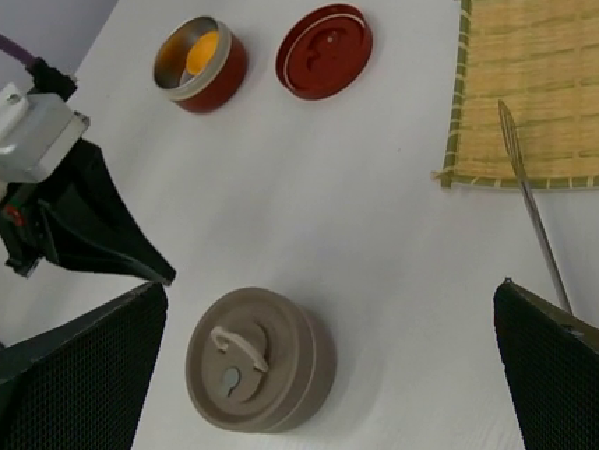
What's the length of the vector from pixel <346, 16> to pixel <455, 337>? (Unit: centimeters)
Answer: 37.9 cm
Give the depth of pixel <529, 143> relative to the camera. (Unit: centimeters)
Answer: 44.0 cm
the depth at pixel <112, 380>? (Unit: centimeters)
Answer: 12.0 cm
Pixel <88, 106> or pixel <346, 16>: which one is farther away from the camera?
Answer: pixel <88, 106>
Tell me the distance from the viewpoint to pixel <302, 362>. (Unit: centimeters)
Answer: 43.0 cm
